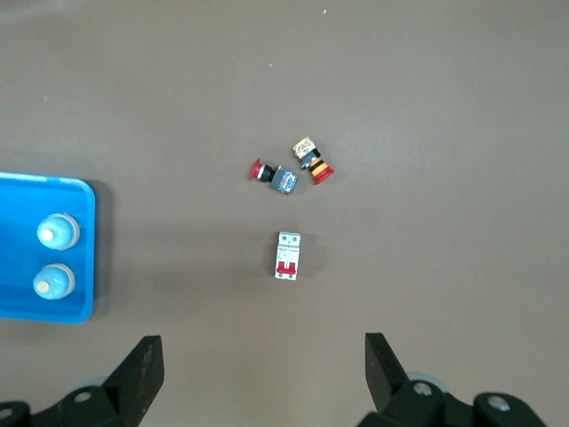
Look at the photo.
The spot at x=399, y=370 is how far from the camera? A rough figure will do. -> 12 cm
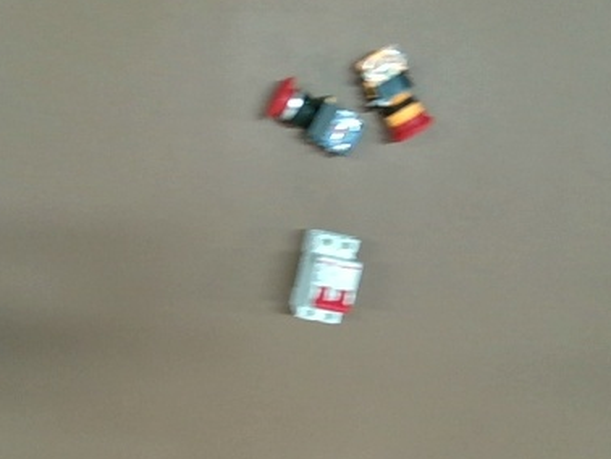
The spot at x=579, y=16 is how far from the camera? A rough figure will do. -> 60 cm
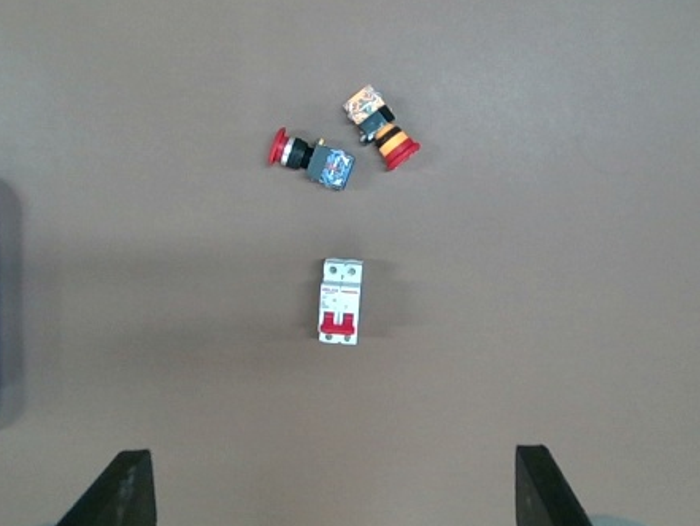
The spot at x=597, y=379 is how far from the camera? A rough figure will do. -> 62 cm
